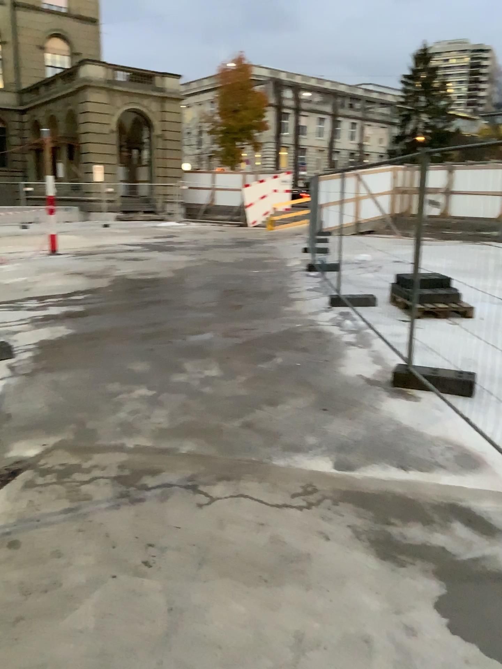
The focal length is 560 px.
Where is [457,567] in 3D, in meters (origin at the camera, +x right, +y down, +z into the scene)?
(0.93, 1.08, 2.49)

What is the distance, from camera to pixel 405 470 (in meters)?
3.43

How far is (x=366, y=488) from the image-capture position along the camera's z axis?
3.19 m

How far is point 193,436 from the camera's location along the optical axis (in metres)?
3.89

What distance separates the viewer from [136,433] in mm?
3928

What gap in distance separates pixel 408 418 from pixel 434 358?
2.86 ft

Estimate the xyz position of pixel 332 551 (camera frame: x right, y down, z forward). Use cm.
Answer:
(38, 104, 258)

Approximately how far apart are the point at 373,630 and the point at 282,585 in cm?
41

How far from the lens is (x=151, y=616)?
2127 mm

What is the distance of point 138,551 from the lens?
8.31 ft

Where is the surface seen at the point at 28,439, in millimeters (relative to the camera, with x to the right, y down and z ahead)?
(-1537, 778, 3859)

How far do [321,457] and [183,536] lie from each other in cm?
122

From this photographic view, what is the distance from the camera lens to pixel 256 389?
482 cm

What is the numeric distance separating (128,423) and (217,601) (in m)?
2.07

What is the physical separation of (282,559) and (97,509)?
1.03 m

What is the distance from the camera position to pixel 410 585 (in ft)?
7.72

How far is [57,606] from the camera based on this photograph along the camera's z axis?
2174 mm
